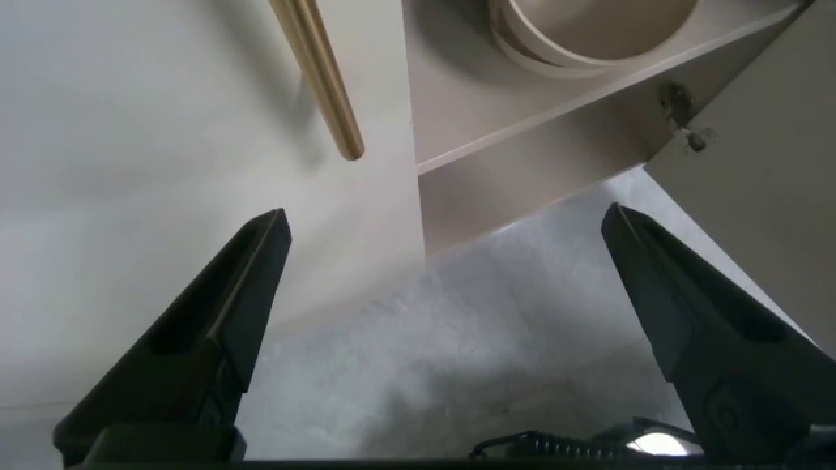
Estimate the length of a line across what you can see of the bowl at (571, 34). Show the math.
Physical span ≈ 10.8 cm
Opposite edges: (514, 34), (674, 34)
Apparent span = 674 - 514 = 160 px
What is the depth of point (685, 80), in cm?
48.6
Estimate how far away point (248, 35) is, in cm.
13.7
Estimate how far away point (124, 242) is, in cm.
21.0
